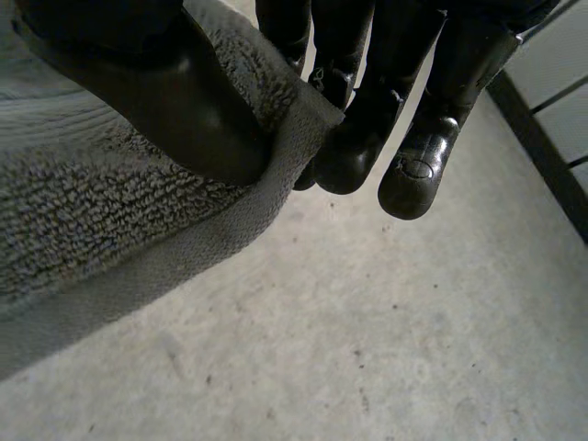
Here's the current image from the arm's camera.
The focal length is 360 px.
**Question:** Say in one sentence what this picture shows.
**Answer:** A black robotic hand pinches the edge of a grey towel above a pale, speckled floor.

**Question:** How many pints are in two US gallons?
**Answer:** 16 pints

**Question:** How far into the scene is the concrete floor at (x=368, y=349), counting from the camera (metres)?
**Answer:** 0.654 m

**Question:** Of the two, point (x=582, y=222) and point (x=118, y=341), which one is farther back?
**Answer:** point (x=582, y=222)

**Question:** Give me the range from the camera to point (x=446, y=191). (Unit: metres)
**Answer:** 0.940 m

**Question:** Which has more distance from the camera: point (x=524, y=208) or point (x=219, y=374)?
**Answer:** point (x=524, y=208)

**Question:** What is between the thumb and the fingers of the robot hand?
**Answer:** The edge of a grey towel

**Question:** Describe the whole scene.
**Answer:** A shiny black robot hand reaches in from the top of the view and grips the hemmed edge of a grey terry towel, which fills much of the left side. Below is a light, speckled floor with small dark marks. At the upper right, a dark strip runs along the base of a pale surface with dark lines.

